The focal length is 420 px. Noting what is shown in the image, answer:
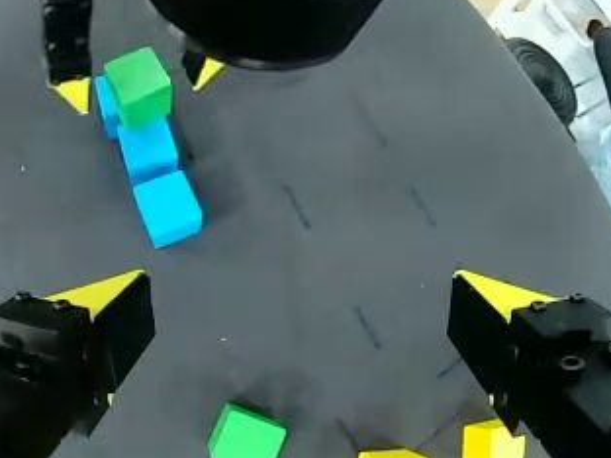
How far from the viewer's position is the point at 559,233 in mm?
318

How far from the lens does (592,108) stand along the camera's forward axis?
959mm

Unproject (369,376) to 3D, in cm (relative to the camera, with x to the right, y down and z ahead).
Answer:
(3.8, 9.4, 24.5)

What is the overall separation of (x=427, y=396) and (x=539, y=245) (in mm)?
158

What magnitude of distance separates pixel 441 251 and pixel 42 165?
27.5 cm

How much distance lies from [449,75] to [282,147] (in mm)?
178

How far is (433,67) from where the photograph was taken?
33.4 cm

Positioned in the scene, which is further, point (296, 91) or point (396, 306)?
point (296, 91)

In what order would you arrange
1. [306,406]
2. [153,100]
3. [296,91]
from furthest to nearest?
[296,91] → [306,406] → [153,100]

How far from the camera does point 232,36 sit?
0.257 ft

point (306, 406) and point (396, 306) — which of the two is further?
point (396, 306)

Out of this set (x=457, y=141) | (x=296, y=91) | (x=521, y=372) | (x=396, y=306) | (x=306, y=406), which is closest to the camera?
(x=521, y=372)

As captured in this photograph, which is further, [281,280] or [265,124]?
[265,124]

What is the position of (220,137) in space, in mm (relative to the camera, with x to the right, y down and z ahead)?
(-56, -59, 264)

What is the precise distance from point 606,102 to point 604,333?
1.323 meters

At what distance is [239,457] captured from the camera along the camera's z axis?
0.185 meters

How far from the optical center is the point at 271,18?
0.075 m

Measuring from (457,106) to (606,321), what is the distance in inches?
11.69

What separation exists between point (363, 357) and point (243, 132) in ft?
0.542

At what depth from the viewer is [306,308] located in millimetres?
248

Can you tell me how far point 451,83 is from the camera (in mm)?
334

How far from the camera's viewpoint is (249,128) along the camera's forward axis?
0.893ft

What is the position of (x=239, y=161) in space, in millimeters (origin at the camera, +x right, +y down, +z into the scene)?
(-43, -43, 263)
